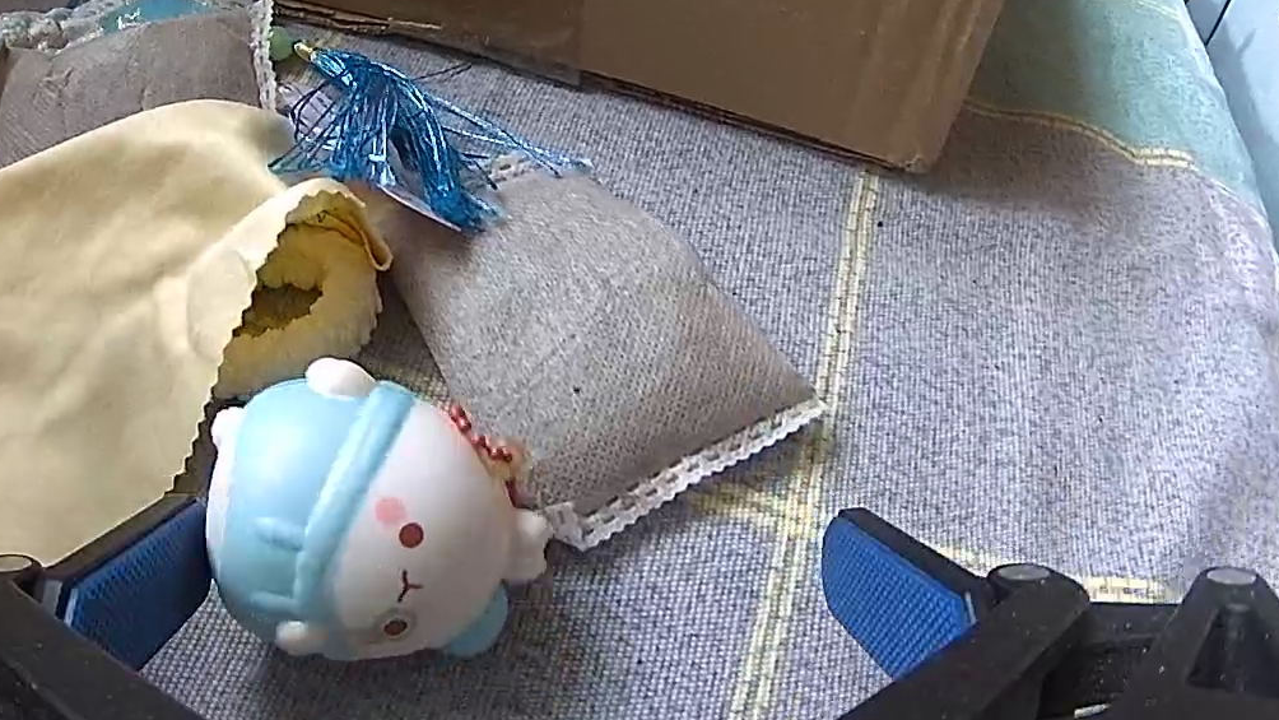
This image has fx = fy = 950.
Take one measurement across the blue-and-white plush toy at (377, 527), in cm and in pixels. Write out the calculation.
Physical size ≈ 3.8 cm
Endpoints: (377, 381), (377, 659)
Apparent size = 659 - 381 = 278 px
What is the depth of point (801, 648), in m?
0.162
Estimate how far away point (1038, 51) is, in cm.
28.2
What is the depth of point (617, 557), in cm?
17.2
